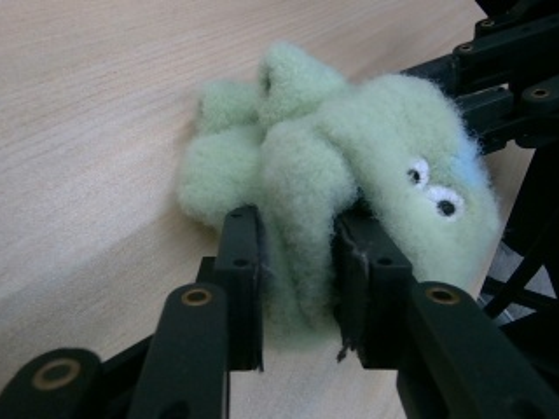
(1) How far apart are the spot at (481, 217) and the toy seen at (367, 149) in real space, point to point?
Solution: Approx. 3.4 centimetres.
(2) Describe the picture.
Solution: A black robot gripper has its fingers around a fuzzy, pale green soft toy with two eyes, above a light wooden surface, with another black mechanical arm at the upper right.
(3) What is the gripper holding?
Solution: A fuzzy green soft toy
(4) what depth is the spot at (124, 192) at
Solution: Approx. 10.7 centimetres.
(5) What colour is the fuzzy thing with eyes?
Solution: It is pale green.
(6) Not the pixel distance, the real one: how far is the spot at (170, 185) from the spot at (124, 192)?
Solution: Approx. 1.4 centimetres.
